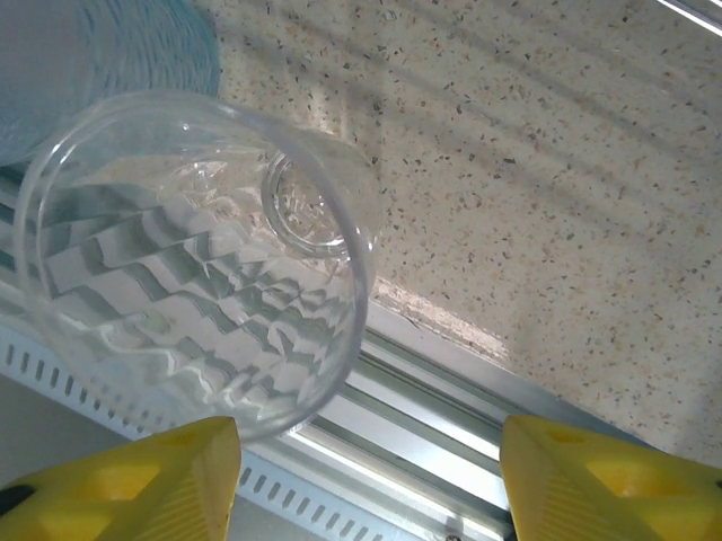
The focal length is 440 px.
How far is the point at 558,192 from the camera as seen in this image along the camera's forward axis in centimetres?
21.1

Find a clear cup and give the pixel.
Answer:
(192, 271)

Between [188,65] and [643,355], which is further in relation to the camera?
[643,355]

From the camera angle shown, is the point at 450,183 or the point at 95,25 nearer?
the point at 95,25

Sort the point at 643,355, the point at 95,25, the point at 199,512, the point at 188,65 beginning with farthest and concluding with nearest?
the point at 643,355, the point at 188,65, the point at 95,25, the point at 199,512

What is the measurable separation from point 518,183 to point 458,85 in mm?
54

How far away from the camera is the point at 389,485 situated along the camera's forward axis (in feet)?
0.920

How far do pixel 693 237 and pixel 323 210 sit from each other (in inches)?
7.08

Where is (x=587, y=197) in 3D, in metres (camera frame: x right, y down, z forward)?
(0.107, -0.037, 0.210)

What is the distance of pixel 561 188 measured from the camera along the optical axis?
0.210 m

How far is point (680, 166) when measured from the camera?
0.199 metres

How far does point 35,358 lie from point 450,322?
27.3 cm

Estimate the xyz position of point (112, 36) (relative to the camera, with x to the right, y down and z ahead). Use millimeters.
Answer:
(-75, -72, 131)

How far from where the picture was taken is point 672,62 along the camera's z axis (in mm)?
187

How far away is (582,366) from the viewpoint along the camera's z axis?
0.236 meters

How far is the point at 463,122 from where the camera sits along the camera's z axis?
20.7 centimetres

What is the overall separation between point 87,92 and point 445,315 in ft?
0.600

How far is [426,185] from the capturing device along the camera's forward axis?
8.60 inches
